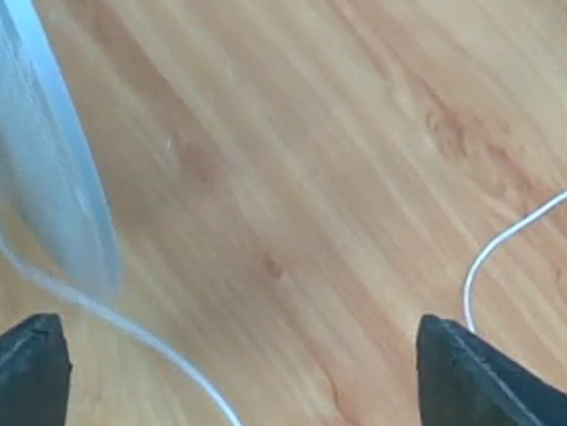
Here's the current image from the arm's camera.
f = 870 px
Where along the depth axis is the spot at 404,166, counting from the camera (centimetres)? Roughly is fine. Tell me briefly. Roughly 37 centimeters.
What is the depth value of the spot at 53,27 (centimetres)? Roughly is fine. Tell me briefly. 35 centimeters from the camera.
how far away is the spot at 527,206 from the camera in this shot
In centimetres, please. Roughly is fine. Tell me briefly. About 37 centimeters from the camera.
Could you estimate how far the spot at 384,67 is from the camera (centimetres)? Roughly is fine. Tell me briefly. Around 38 centimeters.
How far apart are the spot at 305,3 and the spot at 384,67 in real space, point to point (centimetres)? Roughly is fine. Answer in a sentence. The distance is about 4 centimeters.
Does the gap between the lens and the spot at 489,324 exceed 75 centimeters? No
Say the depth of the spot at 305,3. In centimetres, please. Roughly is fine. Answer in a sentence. The spot at 305,3 sits about 38 centimeters away.
